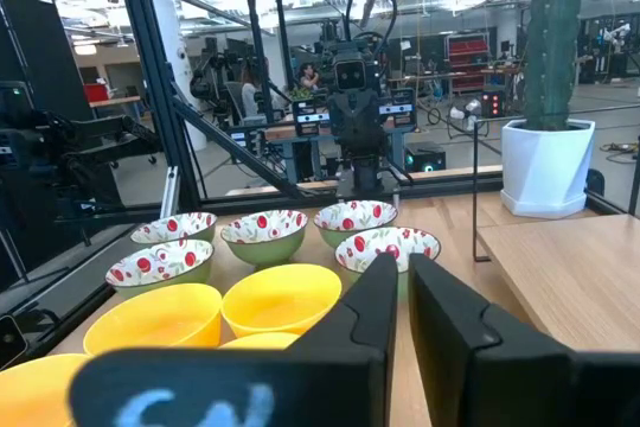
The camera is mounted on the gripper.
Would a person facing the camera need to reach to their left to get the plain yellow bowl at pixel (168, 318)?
No

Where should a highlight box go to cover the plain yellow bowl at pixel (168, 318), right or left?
Left

